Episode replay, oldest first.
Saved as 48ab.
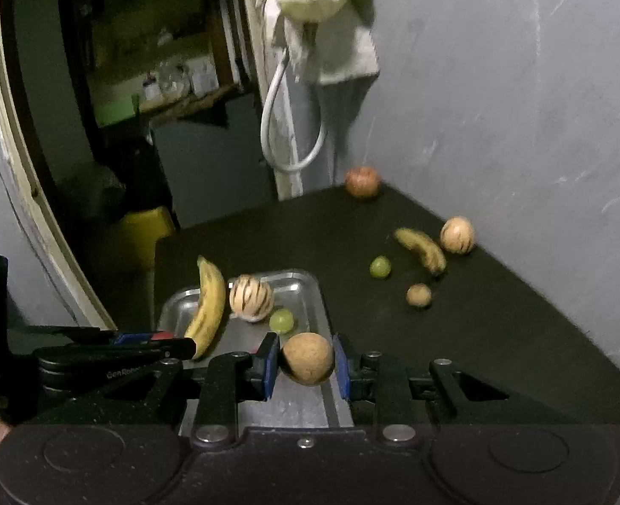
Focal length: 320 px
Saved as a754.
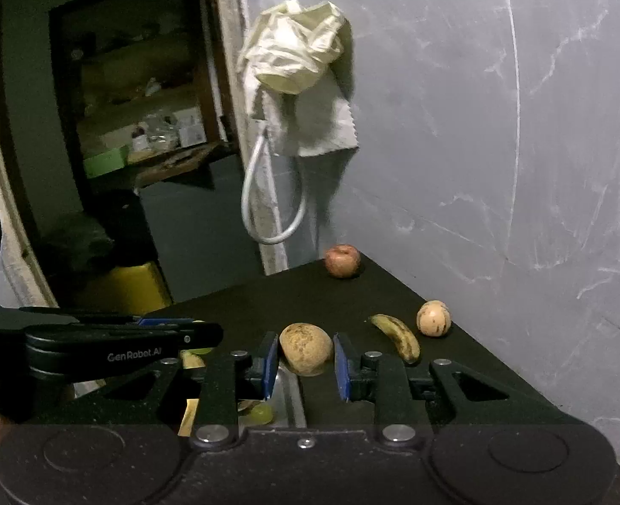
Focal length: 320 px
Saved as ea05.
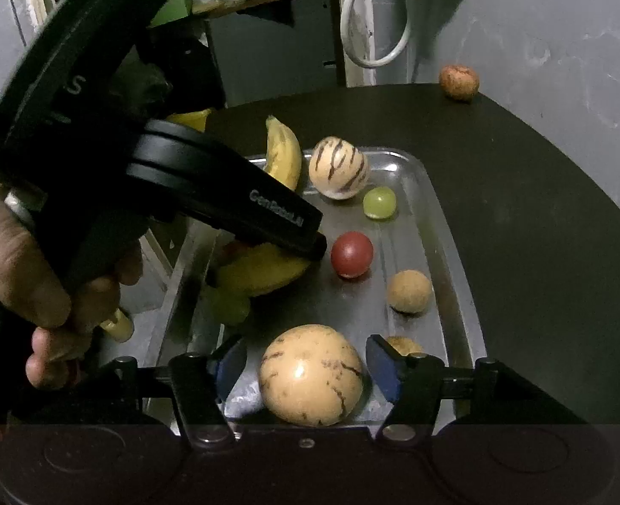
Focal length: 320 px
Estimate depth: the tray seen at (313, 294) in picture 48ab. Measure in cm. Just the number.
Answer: 38.4
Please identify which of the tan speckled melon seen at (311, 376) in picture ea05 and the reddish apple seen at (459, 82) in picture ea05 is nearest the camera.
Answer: tan speckled melon
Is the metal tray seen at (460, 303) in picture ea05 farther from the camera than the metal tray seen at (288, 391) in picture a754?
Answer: no
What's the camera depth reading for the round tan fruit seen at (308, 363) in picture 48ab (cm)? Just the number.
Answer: 12.8
